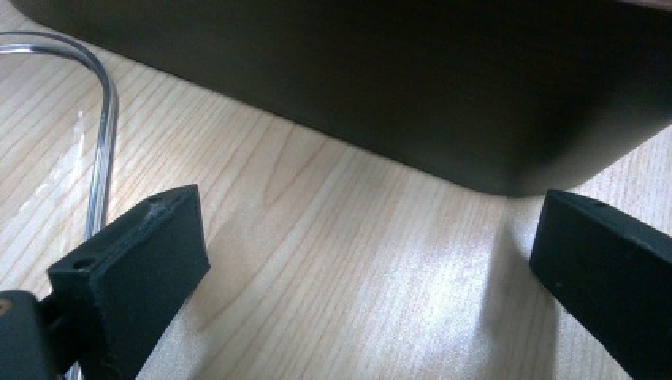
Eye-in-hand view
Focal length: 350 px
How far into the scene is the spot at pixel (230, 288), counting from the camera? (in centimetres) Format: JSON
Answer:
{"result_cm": 9.2}
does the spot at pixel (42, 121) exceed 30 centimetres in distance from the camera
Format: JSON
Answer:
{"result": false}
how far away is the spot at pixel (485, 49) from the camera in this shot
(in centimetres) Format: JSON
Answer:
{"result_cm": 6.4}
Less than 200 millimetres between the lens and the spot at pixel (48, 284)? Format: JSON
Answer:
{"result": true}
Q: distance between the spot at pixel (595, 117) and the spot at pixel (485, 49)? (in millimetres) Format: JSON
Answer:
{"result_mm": 28}
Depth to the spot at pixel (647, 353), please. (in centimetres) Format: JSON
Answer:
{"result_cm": 6.1}
